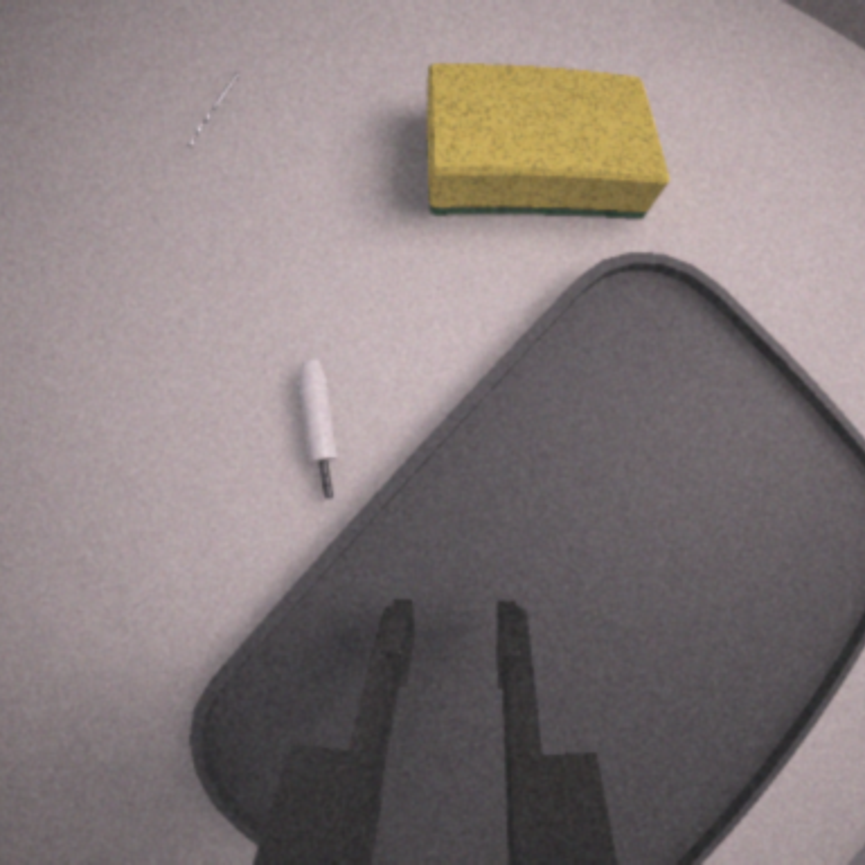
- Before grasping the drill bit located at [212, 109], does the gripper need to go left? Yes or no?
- yes
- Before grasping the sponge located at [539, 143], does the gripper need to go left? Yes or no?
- no
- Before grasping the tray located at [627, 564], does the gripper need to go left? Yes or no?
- no
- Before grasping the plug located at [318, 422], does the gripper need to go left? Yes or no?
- yes
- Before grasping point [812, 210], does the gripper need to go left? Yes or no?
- no
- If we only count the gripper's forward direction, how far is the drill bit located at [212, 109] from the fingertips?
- 112 millimetres
